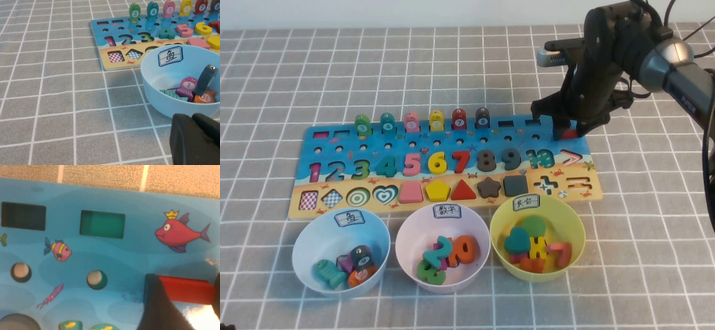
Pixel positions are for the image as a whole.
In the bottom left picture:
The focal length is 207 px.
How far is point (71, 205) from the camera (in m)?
0.119
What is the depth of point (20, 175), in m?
0.122
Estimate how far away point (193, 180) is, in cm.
11.9
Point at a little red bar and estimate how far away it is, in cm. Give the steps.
Location: (184, 289)
Edges: (184, 302), (187, 279)
Apparent size = √((187 − 184)² + (302 − 279)²) = 23 px
Physical size ≈ 1.3 cm
Depth = focal length × physical size / apparent size = 207 × 1.3 / 23 = 11.7 cm
